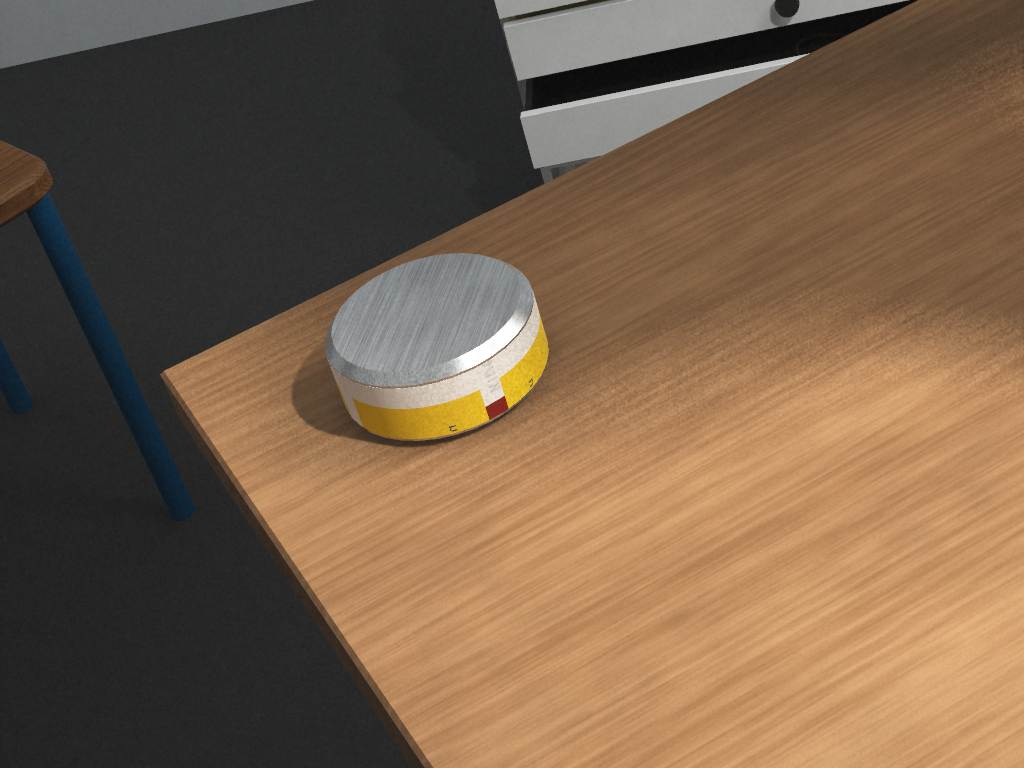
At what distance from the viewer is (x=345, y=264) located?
2.42 meters

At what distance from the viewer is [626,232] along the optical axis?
787mm

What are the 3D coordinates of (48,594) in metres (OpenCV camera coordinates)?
(-0.514, 0.233, 2.017)

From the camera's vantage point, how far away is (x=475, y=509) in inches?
26.21

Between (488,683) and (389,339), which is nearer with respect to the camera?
(488,683)

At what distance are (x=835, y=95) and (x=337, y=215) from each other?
1.74 m

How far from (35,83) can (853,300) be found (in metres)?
2.65

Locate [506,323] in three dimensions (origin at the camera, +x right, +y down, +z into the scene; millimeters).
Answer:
(-2, -23, 692)

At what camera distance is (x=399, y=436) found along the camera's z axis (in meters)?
0.70

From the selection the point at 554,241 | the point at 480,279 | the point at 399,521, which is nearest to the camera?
the point at 399,521

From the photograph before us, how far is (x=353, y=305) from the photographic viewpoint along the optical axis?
0.73 meters

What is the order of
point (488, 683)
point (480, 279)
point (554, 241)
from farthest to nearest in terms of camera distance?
point (554, 241), point (480, 279), point (488, 683)

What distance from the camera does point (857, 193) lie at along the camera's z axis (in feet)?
2.52

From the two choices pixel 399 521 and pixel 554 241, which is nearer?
pixel 399 521

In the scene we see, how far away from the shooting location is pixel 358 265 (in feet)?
7.89

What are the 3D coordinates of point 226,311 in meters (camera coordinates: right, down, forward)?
(-0.376, -0.095, 2.396)

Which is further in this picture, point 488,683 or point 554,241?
point 554,241

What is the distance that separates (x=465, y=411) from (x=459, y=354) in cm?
2.3

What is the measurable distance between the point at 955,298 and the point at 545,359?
159mm

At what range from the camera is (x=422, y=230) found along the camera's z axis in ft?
8.00

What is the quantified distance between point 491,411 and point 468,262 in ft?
0.23

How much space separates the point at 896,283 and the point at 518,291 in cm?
14.8

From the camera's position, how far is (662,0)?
2.04 m
